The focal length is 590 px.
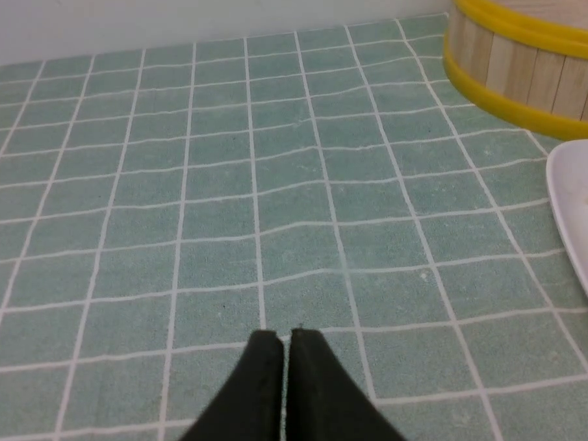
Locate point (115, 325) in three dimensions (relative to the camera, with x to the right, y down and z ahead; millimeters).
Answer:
(-91, 54, 297)

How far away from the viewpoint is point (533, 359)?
0.887 ft

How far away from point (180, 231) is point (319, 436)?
0.281 metres

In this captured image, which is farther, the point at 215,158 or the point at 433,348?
the point at 215,158

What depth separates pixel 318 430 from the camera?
0.079 metres

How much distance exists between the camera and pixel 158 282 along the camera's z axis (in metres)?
0.318

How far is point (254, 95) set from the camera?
0.465m

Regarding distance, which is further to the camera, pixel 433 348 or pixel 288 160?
pixel 288 160

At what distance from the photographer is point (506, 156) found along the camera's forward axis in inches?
15.16

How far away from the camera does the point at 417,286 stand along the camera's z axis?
1.006 ft

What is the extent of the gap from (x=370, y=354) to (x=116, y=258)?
155 millimetres

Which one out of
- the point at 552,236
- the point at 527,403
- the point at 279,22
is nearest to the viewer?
the point at 527,403

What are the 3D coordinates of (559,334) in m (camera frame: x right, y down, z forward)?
(0.124, 0.054, 0.280)

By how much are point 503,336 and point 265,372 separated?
8.47 inches

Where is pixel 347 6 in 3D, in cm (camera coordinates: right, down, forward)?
(4.9, -19.6, 54.4)

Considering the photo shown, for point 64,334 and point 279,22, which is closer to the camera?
point 64,334

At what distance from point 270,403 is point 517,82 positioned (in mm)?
364

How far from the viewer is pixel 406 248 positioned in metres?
0.328

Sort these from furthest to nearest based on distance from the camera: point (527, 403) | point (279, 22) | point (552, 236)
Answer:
point (279, 22), point (552, 236), point (527, 403)

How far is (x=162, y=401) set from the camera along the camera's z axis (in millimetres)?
263

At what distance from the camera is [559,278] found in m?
0.305

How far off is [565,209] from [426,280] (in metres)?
0.089

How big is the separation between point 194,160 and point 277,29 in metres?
0.208
